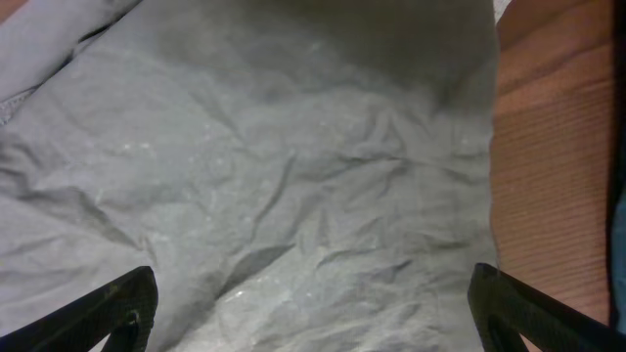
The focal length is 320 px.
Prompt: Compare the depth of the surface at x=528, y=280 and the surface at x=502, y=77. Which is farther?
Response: surface at x=528, y=280

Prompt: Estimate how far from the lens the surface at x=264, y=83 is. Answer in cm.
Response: 19.4

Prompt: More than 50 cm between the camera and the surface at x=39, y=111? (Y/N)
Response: N

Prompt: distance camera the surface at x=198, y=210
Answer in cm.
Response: 21.8

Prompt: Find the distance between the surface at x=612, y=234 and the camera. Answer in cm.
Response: 21.0

